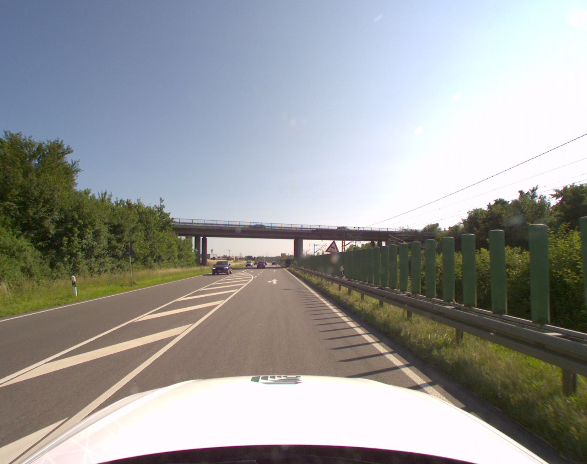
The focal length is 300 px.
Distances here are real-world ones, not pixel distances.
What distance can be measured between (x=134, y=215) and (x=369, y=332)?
29005 millimetres

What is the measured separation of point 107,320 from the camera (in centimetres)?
769

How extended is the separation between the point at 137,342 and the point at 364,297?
817 centimetres

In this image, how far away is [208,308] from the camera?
963cm

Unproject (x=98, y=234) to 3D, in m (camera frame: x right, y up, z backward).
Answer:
(-12.95, -0.18, -19.37)

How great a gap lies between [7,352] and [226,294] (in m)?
9.15

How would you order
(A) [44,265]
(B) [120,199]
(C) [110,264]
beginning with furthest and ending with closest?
(B) [120,199]
(C) [110,264]
(A) [44,265]

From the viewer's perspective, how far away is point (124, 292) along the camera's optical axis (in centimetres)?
1508

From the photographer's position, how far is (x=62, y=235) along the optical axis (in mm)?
17814

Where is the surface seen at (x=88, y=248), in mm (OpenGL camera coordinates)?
(-13754, -1087, -19449)

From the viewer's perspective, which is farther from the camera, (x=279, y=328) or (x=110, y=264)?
(x=110, y=264)

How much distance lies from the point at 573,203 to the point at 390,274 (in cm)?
4237

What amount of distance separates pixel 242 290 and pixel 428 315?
10.9 m

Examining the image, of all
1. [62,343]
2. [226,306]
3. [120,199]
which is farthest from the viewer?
[120,199]

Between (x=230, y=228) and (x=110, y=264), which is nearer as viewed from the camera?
(x=110, y=264)

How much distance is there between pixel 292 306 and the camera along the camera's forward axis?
991cm

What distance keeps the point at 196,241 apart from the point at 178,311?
57.3 meters

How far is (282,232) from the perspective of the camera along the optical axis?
216 feet

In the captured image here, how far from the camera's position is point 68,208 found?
1801cm

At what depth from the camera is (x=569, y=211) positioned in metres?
38.3

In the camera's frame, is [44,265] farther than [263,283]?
No

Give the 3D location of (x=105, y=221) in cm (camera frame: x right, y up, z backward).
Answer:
(-1357, 73, -2115)

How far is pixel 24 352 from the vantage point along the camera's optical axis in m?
4.73
